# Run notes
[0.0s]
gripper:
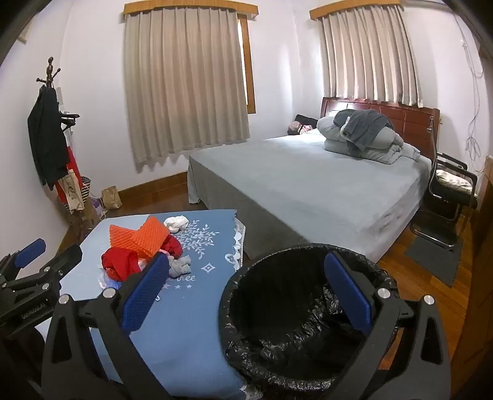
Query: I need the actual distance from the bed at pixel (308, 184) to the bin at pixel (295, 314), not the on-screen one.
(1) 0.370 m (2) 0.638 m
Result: 2
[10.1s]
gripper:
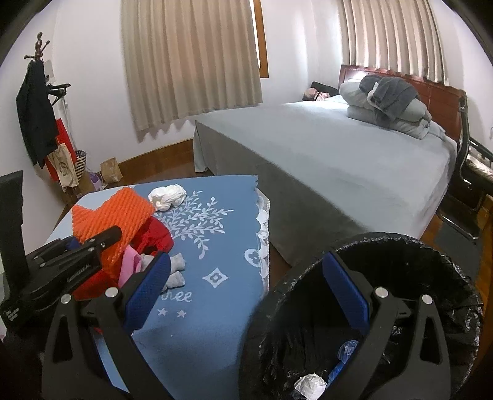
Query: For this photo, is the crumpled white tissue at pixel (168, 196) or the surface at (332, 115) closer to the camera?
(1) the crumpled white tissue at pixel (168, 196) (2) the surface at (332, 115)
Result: 1
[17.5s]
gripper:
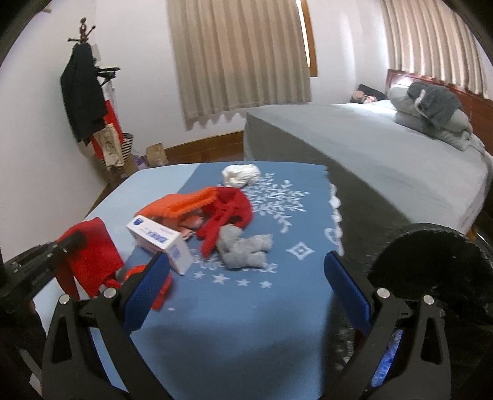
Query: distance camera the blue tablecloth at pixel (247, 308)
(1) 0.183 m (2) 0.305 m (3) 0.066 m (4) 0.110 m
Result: 1
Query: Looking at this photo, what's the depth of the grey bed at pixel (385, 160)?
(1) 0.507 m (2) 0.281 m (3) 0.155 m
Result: 1
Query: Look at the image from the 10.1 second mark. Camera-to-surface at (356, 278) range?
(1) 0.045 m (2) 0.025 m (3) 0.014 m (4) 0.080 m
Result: 4
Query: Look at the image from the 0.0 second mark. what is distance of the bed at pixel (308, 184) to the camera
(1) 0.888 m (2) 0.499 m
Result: 1
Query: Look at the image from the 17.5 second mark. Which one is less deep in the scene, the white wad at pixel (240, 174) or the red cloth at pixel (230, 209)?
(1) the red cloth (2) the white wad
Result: 1
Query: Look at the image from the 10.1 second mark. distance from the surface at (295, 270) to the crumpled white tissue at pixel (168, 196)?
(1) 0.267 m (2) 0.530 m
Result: 1
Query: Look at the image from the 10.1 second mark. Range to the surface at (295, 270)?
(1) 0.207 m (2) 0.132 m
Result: 1
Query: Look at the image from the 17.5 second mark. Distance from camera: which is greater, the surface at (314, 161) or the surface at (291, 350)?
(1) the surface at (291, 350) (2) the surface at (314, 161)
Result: 2
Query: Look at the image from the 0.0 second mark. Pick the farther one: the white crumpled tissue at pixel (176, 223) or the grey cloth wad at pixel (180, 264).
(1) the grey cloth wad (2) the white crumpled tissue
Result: 2
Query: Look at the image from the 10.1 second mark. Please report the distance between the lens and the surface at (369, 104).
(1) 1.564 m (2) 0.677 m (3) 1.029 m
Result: 3
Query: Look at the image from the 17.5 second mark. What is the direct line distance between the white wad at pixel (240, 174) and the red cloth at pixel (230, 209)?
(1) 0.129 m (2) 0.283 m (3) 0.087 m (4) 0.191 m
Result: 1
